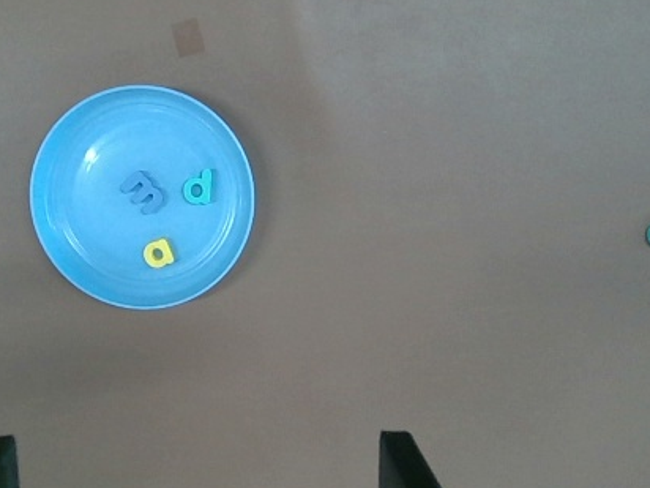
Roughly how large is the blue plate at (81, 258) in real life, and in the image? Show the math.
Actual size ≈ 19.9 cm
Edges: (30, 197), (256, 197)
Size in the image = 256 − 30 = 226 px
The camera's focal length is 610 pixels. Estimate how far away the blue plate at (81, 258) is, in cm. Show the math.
Distance from the camera = focal length × actual size ÷ size in the image = 610 × 19.9 ÷ 226 = 53.7 cm
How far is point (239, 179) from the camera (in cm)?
54.5
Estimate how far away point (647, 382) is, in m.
0.575
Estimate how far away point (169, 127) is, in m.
0.547
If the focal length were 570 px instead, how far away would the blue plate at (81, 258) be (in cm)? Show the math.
Distance from the camera = focal length × actual size ÷ size in the image = 570 × 19.9 ÷ 226 = 50.2 cm
